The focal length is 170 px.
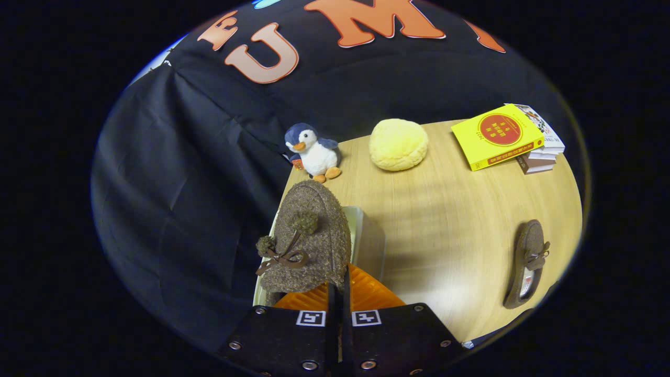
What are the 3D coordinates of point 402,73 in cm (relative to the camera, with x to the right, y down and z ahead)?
(20.6, -46.1, 39.5)

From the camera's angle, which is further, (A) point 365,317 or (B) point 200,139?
(B) point 200,139

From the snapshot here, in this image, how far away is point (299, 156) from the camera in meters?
0.551

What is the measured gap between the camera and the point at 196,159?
0.583 meters

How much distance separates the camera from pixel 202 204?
59.2cm

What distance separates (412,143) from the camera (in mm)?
383

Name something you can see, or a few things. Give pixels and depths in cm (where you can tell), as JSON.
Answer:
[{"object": "small blue-and-white plush penguin", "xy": [313, 152], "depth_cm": 51.2}, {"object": "light wooden counter", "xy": [444, 220], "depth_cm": 34.2}, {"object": "bun", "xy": [397, 143], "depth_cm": 38.9}, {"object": "thin bow", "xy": [298, 259]}]

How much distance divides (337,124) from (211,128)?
640 millimetres

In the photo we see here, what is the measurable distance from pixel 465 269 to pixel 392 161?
344mm

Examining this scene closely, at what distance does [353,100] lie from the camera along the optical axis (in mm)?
566

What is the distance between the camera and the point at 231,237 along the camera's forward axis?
0.691 m

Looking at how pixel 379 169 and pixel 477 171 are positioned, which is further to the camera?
pixel 379 169

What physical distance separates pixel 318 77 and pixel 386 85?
0.245m

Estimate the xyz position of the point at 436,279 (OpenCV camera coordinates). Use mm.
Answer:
(204, 205, 280)

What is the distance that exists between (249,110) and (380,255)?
35.14 inches

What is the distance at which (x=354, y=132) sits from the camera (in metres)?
0.731

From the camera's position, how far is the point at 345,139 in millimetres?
783

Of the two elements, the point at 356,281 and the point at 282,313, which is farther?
the point at 356,281
